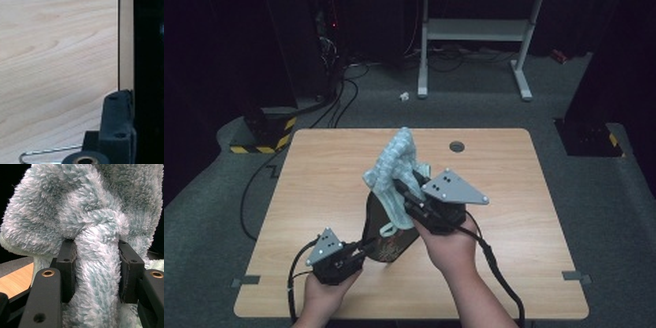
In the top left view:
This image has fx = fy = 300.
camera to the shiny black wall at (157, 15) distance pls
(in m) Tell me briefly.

Maybe 0.08 m.

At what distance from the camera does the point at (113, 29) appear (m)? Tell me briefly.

Depth: 0.43 m.

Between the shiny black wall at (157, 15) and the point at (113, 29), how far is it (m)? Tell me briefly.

Estimated: 0.36 m.

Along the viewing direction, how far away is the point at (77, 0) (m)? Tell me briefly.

I'd estimate 0.50 m.

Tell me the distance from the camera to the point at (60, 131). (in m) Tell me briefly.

Roughly 0.26 m.

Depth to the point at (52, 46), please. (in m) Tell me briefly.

0.37 m.

